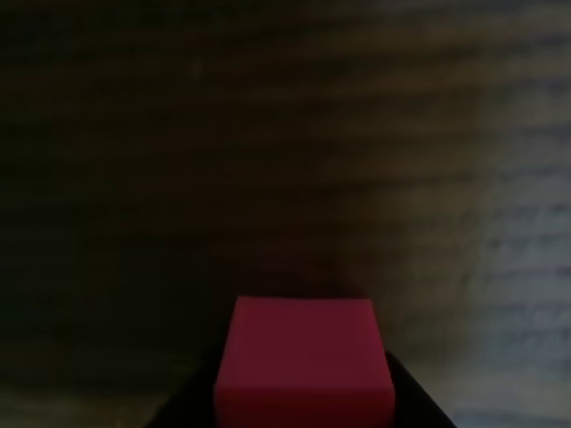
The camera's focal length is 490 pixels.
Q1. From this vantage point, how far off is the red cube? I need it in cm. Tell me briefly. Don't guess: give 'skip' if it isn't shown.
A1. I'd say 8.0 cm.

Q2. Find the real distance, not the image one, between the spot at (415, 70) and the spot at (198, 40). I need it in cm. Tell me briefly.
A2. About 3.8 cm.

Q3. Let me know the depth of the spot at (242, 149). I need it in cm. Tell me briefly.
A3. Maybe 8.9 cm.

